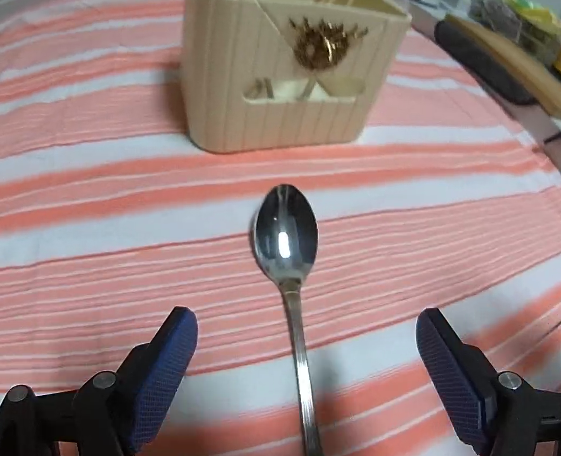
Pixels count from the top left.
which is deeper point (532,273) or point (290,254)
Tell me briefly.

Point (532,273) is the farther one.

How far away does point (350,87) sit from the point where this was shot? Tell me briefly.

I'd estimate 238mm.

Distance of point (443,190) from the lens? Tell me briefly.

I'd estimate 275mm.

